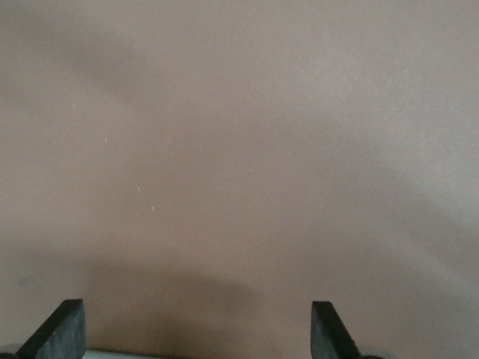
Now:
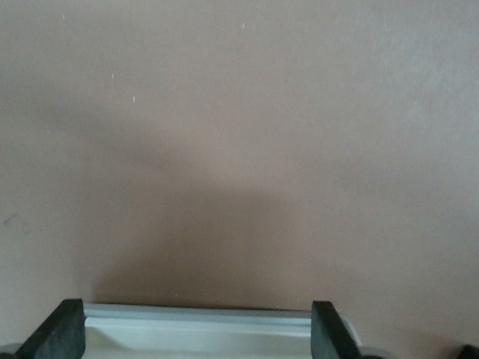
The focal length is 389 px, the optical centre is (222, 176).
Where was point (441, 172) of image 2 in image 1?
[378, 286]
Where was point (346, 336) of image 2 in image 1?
on the gripper
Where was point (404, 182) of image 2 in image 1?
[350, 289]
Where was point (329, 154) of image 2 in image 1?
[299, 265]
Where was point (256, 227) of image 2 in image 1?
[233, 308]
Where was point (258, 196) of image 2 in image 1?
[239, 287]
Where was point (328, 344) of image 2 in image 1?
on the gripper
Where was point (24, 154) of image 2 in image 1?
[50, 234]
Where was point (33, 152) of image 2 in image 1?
[59, 234]
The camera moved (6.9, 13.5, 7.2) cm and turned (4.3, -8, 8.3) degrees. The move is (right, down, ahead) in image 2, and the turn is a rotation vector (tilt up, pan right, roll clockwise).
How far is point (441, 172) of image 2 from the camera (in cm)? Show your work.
Match in image 1: (378, 286)
Lens distortion: small
Corrected for the turn = (378, 286) rotated by (-4.3, 8, -8.3) degrees = (468, 297)
Shift in y = 297 - 172 = 125 px
Pixels from centre = 297 - 176 = 121 px
Depth = (focal length * move down - pixels from centre * move ahead) / shift = (389 * 13.5 - 121 * 7.2) / 125 = (5251.5 - 871.2) / 125 = 4380.3 / 125 = 35.0 cm
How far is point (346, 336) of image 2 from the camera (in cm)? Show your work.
Match in image 1: it moves with the camera, so can't triangulate
Depth ≈ 12.3 cm
